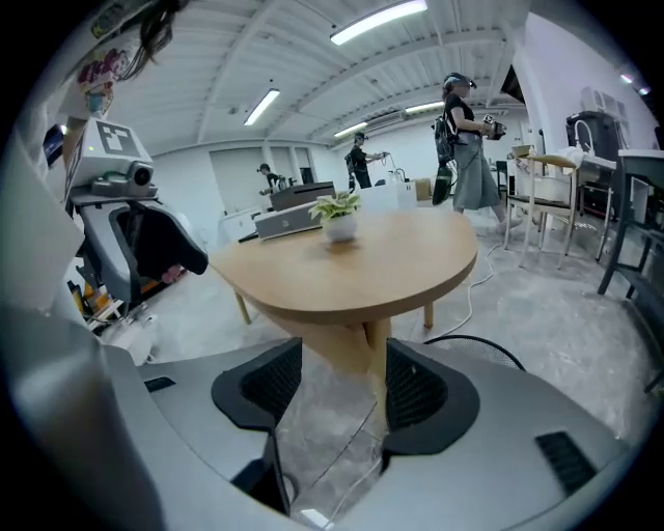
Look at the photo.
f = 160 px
Of the spot at pixel <441, 167> and the spot at pixel <367, 249>, the one farther from the camera is the spot at pixel <441, 167>.
From where the picture was taken, the spot at pixel <425, 219> is about 296 millimetres away.
The camera is separated from the spot at pixel <238, 256> by 378 millimetres.
